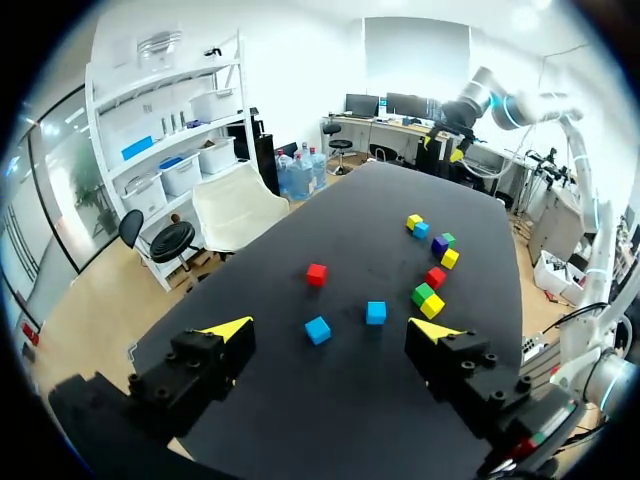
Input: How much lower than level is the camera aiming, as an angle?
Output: 40°
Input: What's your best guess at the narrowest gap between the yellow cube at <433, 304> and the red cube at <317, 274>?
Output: 191 mm
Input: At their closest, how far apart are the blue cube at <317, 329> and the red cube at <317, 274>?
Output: 86 mm
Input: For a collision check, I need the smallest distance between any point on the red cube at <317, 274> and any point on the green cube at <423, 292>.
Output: 168 mm
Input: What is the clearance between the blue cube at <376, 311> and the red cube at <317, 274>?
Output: 100 mm
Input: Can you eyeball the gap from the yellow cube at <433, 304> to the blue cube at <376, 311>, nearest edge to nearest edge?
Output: 74 mm
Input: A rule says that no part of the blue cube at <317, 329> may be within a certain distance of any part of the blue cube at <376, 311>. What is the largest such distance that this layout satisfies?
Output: 63 mm
